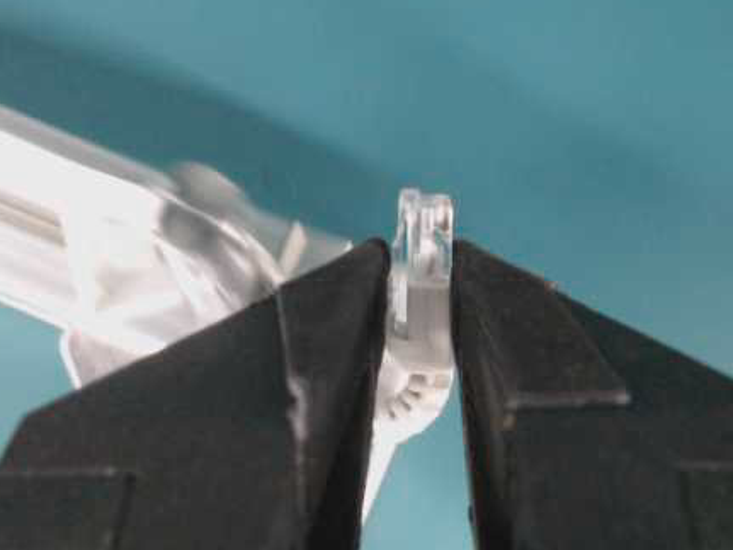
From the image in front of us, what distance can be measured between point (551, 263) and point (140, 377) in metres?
0.14

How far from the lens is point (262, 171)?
220mm

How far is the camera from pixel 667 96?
22.4 cm

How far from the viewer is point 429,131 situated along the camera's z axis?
0.728 feet

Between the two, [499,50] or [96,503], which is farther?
[499,50]

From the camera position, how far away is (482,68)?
8.83 inches

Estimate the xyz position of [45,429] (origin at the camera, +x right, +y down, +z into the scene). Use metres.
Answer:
(-0.024, 0.012, 0.085)

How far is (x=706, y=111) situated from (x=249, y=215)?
9.6cm

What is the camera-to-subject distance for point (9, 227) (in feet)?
0.67

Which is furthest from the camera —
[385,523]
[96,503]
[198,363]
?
[385,523]

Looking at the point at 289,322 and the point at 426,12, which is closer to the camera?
the point at 289,322

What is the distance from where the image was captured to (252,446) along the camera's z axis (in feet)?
0.27

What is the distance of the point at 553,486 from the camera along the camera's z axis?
7.7cm

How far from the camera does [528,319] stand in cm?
10.9

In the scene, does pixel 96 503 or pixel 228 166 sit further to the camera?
pixel 228 166

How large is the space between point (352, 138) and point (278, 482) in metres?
0.15

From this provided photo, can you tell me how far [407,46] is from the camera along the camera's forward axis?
225mm

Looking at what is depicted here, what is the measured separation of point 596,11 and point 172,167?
93 mm

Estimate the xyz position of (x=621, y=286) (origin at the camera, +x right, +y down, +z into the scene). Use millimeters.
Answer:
(50, 2, 217)

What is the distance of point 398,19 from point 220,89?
0.04 m

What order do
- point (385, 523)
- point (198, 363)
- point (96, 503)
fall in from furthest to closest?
point (385, 523)
point (198, 363)
point (96, 503)

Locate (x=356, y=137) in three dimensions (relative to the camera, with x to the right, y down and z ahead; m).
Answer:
(-0.002, -0.028, 0.221)

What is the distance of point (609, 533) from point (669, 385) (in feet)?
0.08
